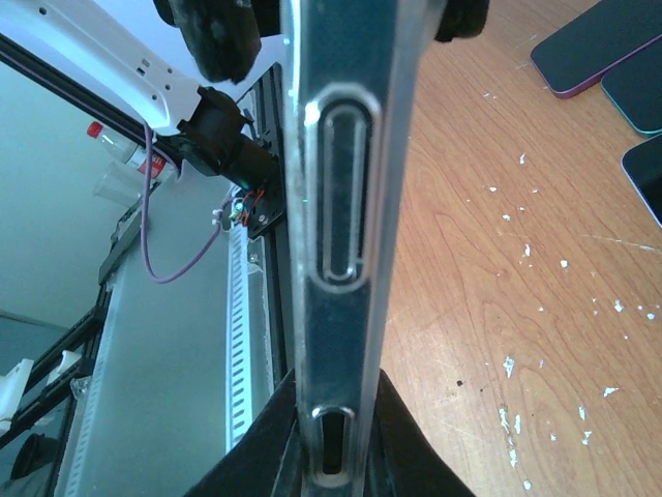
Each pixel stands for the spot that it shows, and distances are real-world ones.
Based on this photo, what's the distance between the spot at pixel 452,191 and the spot at pixel 206,182? Answer: ~0.511 metres
Is it the spot at pixel 206,182 or the spot at pixel 192,324 that's closer to the camera? Answer: the spot at pixel 192,324
I want to know how far the spot at pixel 93,374 is from the camera. Answer: ~0.706 metres
depth of the spot at pixel 452,191 Answer: ~0.348 metres
I'm checking: the spot at pixel 64,22 further than 0.8 metres from the camera? (yes/no) Answer: no
In terms of depth, which comes first from the camera: the spot at pixel 498,122 or the spot at pixel 282,344? Answer: the spot at pixel 498,122
